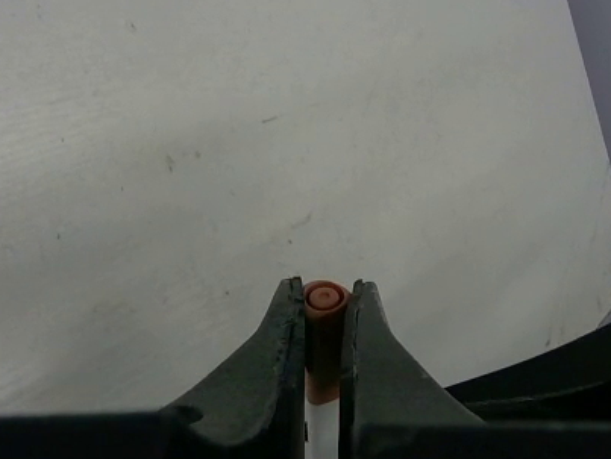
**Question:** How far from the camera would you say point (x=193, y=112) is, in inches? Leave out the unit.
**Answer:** 11.5

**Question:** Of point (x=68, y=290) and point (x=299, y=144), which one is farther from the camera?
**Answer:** point (x=299, y=144)

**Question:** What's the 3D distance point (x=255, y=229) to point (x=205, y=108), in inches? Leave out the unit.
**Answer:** 2.6

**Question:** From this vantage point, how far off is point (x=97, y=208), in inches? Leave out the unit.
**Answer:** 10.3

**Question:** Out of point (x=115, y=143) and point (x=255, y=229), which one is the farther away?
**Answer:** point (x=255, y=229)

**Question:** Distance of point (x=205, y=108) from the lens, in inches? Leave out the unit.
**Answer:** 11.7

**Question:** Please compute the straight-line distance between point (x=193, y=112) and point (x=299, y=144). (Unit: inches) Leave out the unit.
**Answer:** 2.5

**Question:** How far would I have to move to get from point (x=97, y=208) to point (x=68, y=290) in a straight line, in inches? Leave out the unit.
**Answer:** 1.4

